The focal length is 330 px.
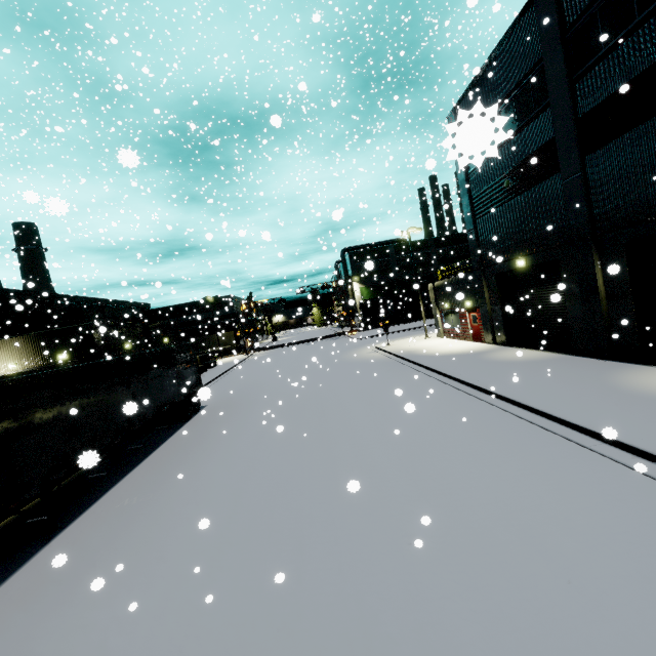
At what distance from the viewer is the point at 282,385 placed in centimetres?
2172

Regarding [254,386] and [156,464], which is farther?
[254,386]

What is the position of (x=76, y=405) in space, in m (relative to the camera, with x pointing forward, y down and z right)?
(9.40, 2.22, -7.21)

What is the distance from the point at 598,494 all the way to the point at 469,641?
383 cm

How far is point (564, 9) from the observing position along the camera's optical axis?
1223 cm

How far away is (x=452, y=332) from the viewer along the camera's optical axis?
26.9m

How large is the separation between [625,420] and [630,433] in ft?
2.44

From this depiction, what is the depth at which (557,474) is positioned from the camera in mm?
6684

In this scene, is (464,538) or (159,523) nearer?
(464,538)

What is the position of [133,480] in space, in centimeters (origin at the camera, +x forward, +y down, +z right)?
(1048, 486, -620)

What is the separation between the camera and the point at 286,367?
30.3 metres

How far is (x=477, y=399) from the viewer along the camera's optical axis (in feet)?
39.6

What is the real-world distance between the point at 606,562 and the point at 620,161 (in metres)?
12.8

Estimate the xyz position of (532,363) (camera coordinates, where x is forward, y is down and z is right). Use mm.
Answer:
(14594, 1573, 9098)

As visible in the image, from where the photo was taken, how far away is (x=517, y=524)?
18.1ft

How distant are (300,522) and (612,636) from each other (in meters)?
4.83

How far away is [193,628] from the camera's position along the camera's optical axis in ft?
15.3

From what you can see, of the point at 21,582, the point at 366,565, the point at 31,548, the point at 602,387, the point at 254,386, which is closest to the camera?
the point at 366,565

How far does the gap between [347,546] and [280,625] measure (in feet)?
5.31

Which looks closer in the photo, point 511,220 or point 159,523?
point 159,523

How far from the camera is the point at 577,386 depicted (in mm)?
10656

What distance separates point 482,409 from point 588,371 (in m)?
4.66

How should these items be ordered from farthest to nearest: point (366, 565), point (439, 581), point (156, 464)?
point (156, 464), point (366, 565), point (439, 581)
